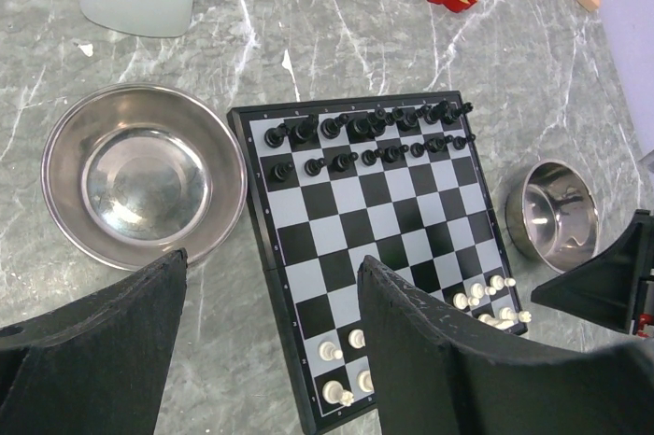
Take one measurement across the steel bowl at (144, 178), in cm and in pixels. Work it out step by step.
Actual span ≈ 13.9 cm
Edge pixels: (42, 189), (243, 160)
Span in the image = √((243 − 42)² + (189 − 160)²) = 203 px
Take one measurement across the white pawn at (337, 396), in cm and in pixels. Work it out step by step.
Actual span ≈ 2.6 cm
Edge pixels: (325, 385), (349, 406)
Span in the image = √((349 − 325)² + (406 − 385)²) = 32 px
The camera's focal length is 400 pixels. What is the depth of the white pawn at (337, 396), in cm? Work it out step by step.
Distance = focal length × actual span ÷ span in the image = 400 × 2.6 ÷ 32 = 32.5 cm
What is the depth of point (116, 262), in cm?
26.9
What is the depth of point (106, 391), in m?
0.084
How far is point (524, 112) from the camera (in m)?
0.533
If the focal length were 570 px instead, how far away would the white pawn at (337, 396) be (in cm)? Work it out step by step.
Distance = focal length × actual span ÷ span in the image = 570 × 2.6 ÷ 32 = 46.3 cm
